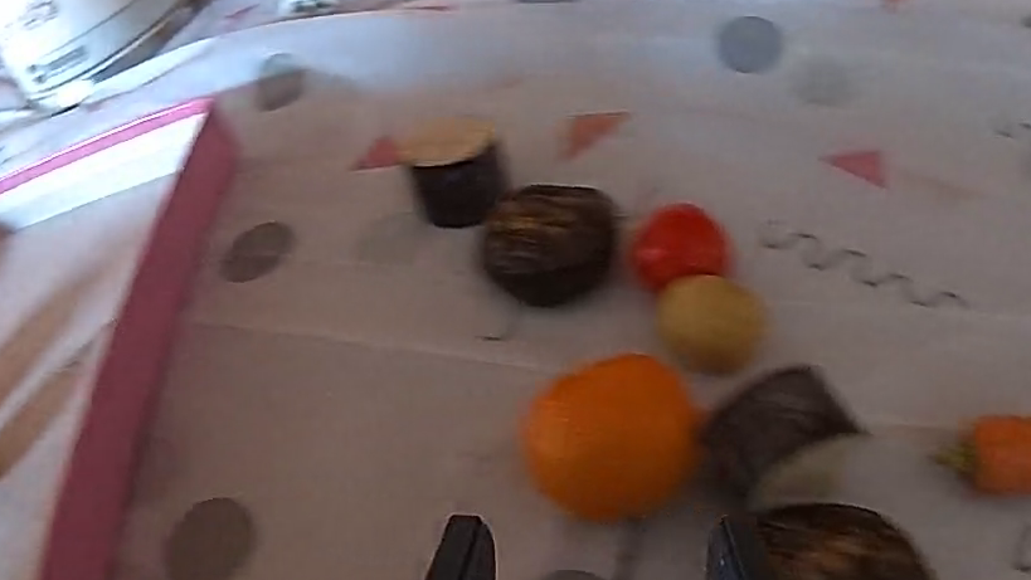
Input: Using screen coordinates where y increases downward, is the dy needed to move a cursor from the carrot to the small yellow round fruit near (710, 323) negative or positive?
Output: Negative
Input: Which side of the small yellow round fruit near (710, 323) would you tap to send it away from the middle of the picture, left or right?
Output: Left
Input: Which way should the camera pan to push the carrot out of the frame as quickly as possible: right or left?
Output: Left
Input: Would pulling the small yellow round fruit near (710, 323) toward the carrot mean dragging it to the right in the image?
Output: Yes
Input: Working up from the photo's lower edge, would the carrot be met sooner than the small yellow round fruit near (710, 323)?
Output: Yes
